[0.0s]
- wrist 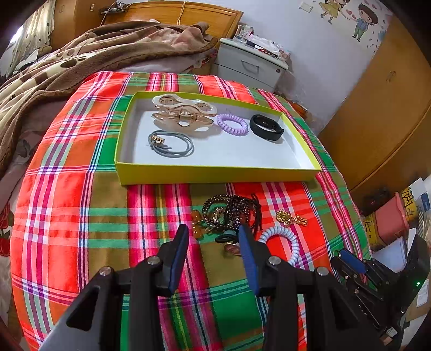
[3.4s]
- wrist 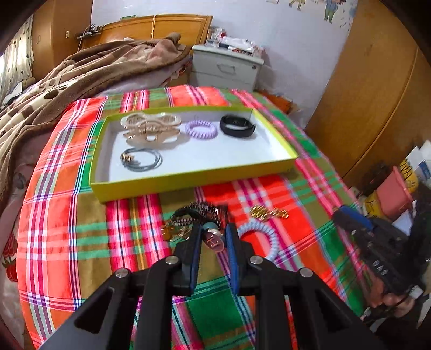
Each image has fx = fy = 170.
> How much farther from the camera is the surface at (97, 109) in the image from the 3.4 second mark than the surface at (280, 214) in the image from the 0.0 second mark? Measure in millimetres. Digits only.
78
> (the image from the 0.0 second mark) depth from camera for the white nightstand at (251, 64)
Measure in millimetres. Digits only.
714
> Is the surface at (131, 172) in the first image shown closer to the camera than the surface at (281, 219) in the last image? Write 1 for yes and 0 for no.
1
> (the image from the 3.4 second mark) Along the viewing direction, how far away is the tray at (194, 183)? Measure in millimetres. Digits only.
190
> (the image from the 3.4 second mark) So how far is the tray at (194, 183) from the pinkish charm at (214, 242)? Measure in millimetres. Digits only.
85
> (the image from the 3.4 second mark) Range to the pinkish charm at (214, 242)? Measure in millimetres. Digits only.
122
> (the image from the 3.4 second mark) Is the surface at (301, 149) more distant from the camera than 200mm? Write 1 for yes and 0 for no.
1
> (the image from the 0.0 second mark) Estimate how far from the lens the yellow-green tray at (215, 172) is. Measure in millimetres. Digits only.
167
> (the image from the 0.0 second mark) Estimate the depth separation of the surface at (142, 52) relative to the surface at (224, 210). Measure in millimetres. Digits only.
233
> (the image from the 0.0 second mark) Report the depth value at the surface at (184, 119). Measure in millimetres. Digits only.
203
